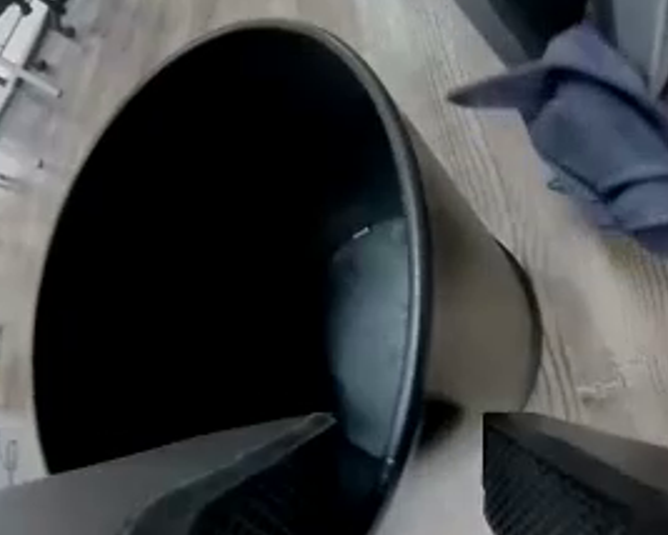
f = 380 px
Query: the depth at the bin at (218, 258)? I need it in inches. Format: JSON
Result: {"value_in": 8.6}
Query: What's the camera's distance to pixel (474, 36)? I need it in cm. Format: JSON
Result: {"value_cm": 35.4}
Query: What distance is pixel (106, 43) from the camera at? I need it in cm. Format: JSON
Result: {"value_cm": 113.8}
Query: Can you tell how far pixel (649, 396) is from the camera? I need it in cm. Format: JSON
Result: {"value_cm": 21.4}
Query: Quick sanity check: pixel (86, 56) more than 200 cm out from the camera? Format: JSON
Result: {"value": false}
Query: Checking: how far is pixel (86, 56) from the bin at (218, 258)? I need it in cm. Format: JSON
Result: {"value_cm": 160.0}
